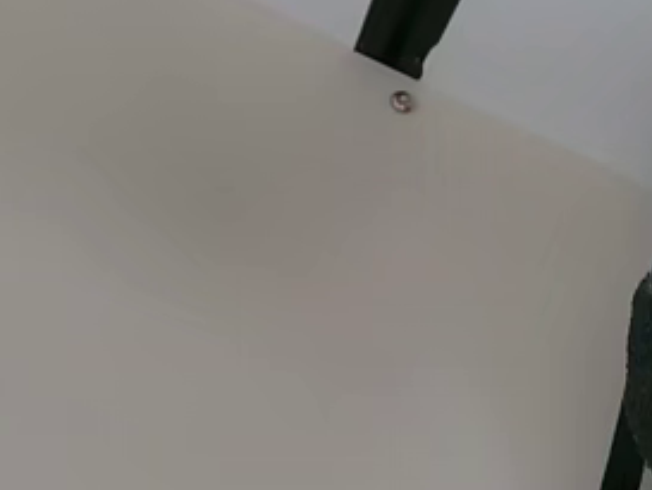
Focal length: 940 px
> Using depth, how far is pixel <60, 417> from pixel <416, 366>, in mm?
I'd say 161 mm.
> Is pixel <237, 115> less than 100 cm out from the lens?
Yes
